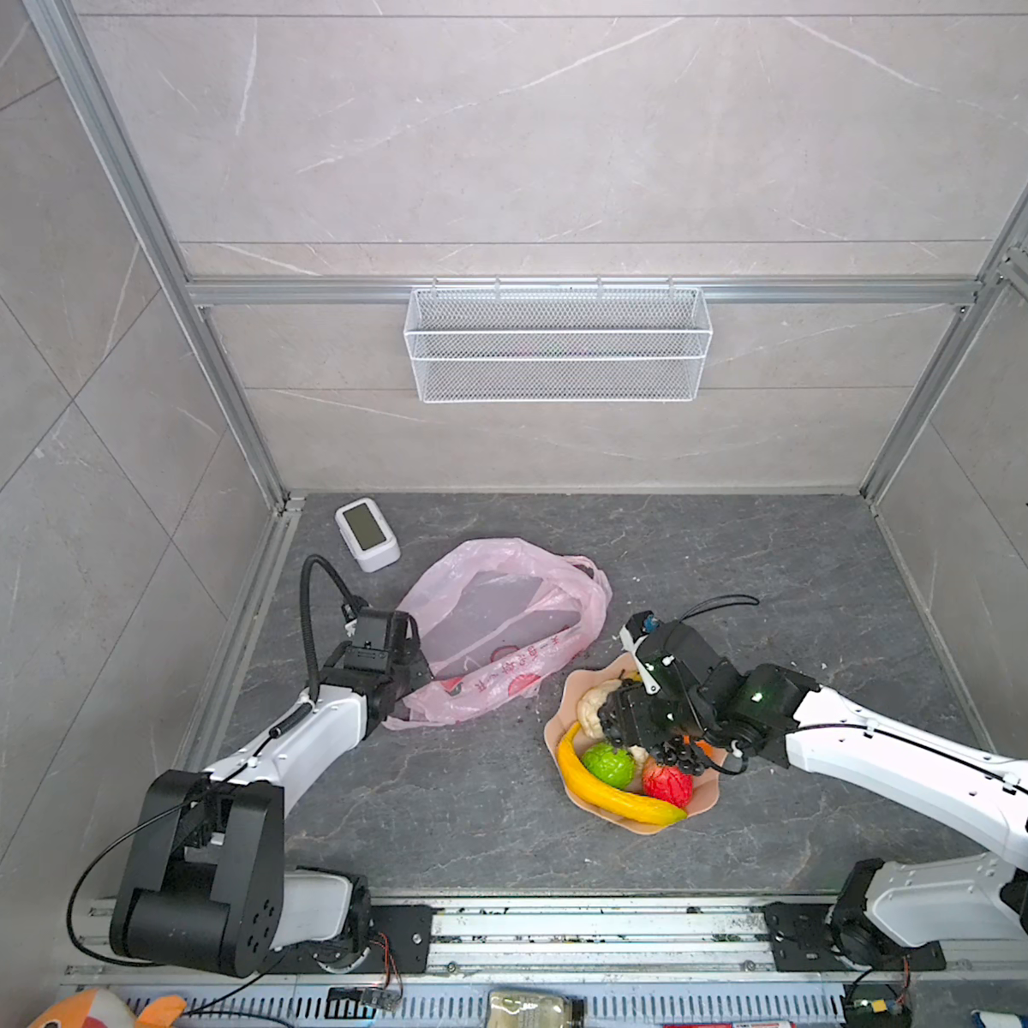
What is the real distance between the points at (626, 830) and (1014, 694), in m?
0.63
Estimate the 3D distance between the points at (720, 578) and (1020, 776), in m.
0.67
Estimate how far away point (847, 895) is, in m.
0.69
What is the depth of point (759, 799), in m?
0.86
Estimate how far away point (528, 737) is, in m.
0.92
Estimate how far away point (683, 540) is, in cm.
116.0
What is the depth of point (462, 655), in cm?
100.4
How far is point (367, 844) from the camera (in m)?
0.82
